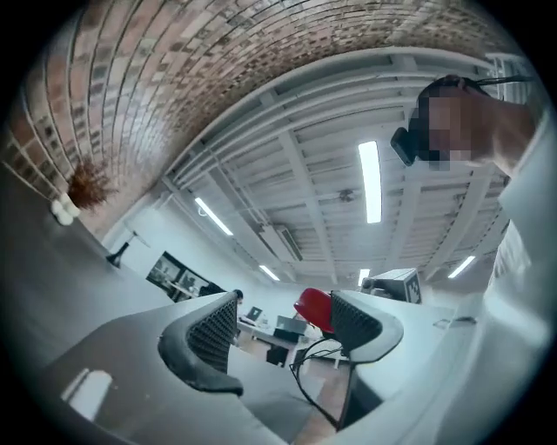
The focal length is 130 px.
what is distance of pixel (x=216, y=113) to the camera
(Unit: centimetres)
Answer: Maybe 108.1 centimetres.
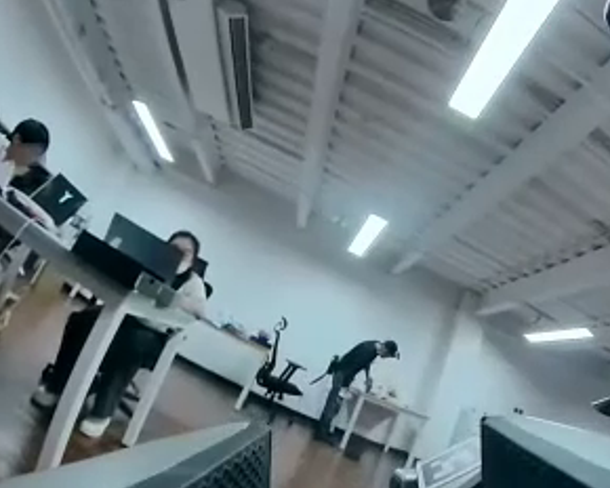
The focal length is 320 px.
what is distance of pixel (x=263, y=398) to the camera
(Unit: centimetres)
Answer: Maybe 418.9 centimetres.
